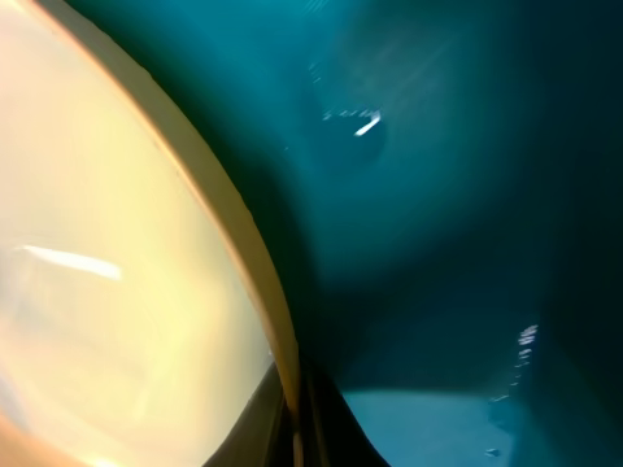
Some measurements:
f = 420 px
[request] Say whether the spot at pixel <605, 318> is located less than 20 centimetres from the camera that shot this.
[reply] Yes.
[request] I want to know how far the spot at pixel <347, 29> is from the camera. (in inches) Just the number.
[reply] 2.6
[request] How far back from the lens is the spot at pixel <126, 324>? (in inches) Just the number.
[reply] 4.2
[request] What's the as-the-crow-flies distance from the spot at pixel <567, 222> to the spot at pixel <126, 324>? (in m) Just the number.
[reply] 0.100
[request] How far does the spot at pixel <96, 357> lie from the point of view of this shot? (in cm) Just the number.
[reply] 11.8
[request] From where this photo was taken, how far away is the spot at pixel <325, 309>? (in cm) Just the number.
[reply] 8.8
